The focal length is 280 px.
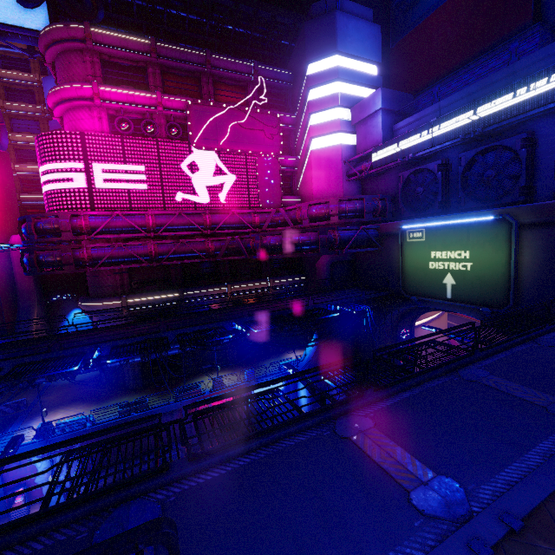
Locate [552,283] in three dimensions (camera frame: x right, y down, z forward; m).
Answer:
(14.54, 0.30, 14.66)

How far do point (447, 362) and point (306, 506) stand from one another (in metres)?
7.19

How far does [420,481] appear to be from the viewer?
524cm

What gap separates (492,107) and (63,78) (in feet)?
110

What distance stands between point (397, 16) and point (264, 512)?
44.5 m

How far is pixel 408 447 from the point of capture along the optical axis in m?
6.16

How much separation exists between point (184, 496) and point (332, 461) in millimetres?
3023

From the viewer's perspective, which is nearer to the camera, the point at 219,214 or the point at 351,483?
the point at 351,483

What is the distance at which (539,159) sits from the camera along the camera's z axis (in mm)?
16859

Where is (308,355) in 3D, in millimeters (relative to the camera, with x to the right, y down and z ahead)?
(3021, 7702, 27234)

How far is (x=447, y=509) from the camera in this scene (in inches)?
184

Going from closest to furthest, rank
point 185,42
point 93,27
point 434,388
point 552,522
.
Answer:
point 552,522 → point 434,388 → point 93,27 → point 185,42

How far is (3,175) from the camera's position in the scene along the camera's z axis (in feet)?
107

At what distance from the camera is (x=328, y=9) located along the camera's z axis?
93.5 ft

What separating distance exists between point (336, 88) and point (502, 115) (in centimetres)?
1765

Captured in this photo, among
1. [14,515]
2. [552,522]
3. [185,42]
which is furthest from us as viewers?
[185,42]

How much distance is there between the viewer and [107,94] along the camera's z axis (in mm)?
24328

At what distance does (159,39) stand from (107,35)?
11.0 m

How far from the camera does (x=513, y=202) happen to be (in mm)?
17688

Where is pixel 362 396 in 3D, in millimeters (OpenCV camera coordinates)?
(2433, 3431, 7984)

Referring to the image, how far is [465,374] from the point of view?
908 cm

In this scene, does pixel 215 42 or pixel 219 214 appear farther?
pixel 215 42

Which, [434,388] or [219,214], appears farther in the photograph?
[219,214]
